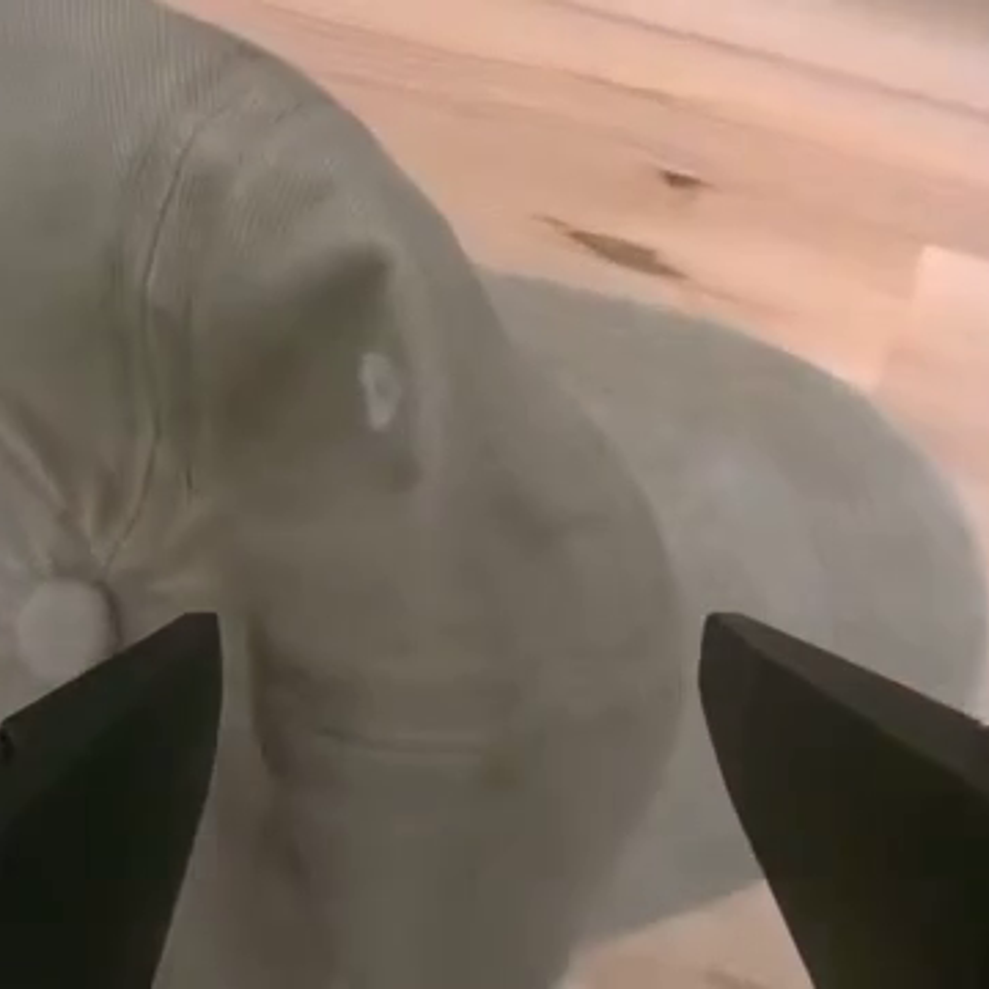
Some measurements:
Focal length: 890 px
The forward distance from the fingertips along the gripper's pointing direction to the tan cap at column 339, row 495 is 0.01 m.
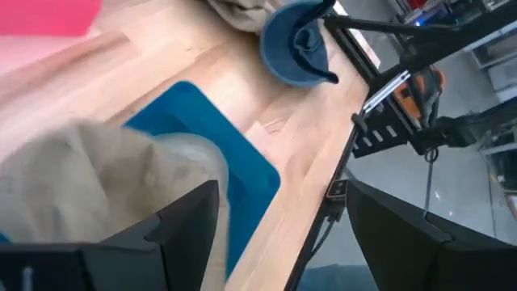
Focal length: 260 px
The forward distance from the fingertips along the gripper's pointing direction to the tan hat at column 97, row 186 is 0.07 m.
